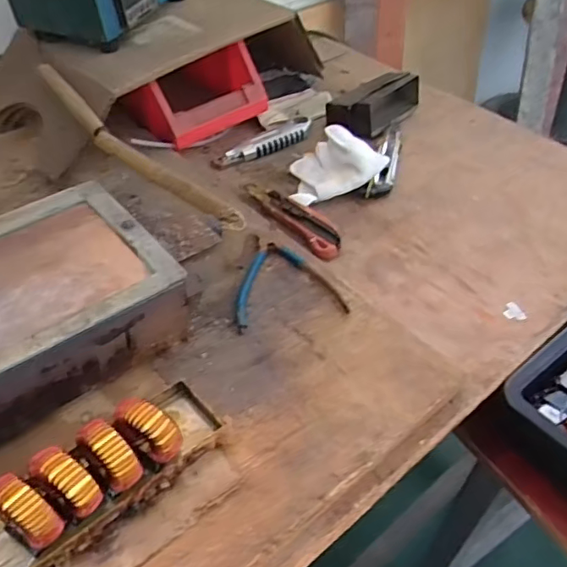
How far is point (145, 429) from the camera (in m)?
0.396
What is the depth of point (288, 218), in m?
0.655
